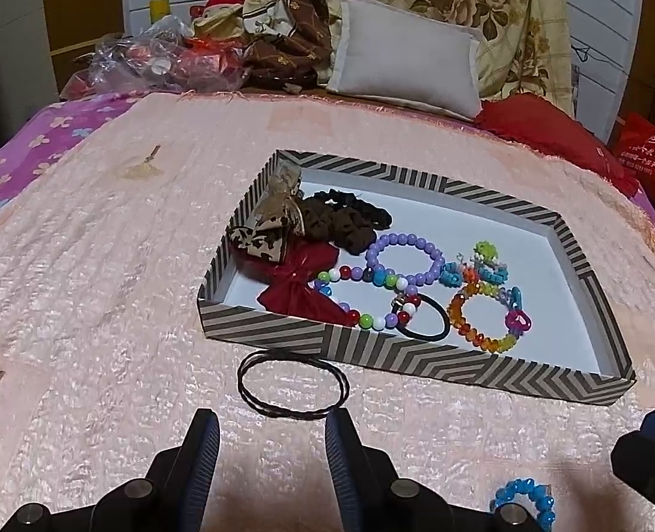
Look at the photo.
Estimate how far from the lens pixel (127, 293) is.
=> The depth is 25.1 cm.
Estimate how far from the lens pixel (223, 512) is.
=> The depth is 14.9 cm.
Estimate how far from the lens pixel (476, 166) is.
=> The depth is 51.9 cm.
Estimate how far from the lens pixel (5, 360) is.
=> The depth is 18.7 cm.
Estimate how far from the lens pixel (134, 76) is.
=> The depth is 69.8 cm.
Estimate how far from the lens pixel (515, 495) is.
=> The depth is 16.8 cm.
